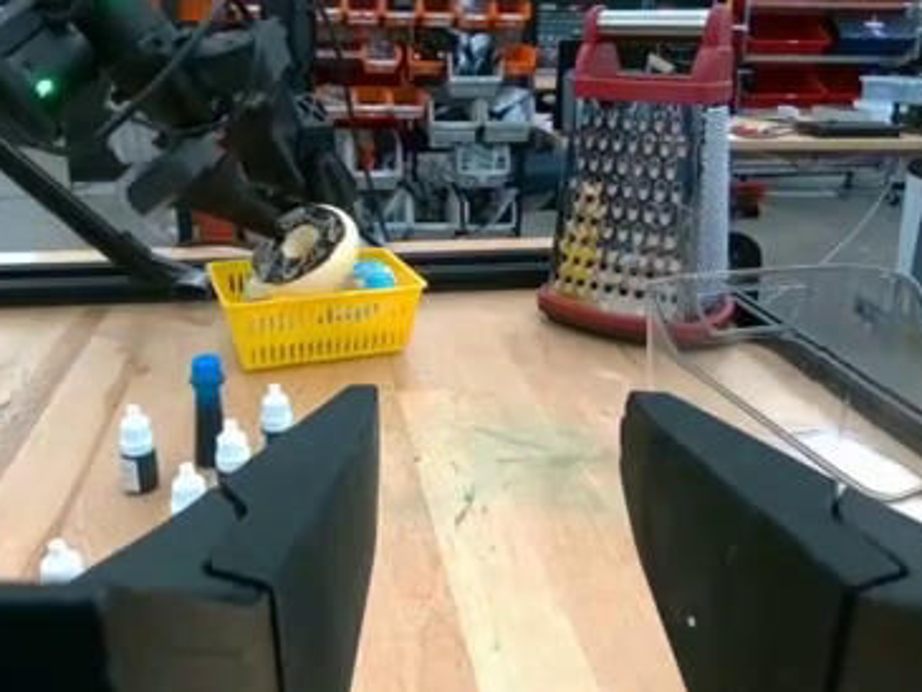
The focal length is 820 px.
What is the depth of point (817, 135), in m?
2.400
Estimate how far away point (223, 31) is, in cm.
55.1
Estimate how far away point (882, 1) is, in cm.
326.0
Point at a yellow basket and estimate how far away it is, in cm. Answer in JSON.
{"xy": [349, 324], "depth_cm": 60.7}
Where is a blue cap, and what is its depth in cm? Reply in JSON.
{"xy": [203, 364], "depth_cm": 45.7}
